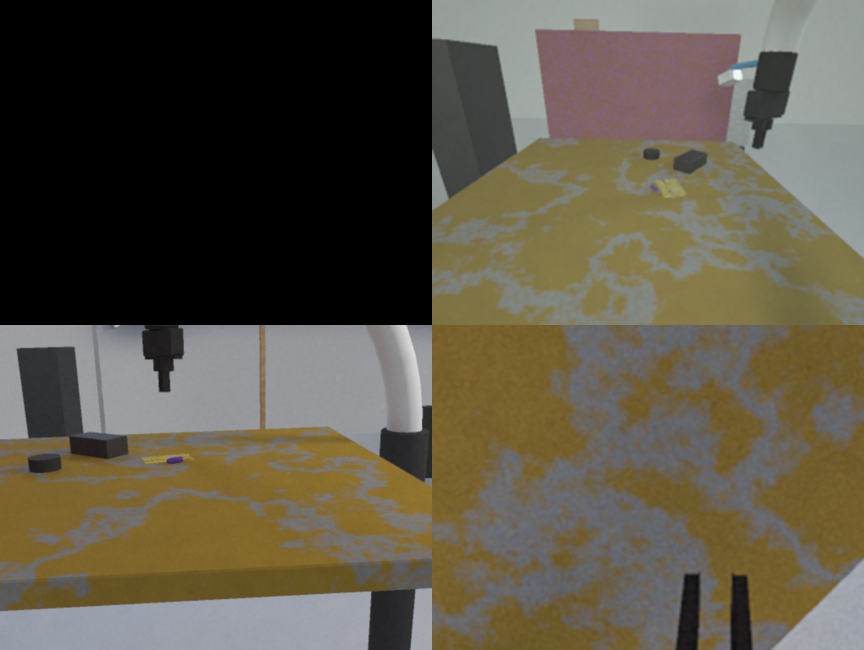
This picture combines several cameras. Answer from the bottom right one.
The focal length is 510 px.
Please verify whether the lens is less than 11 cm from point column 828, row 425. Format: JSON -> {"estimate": false}
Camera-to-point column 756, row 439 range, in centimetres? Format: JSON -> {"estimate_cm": 23.8}
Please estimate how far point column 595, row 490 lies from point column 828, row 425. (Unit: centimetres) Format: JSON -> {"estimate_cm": 11.8}
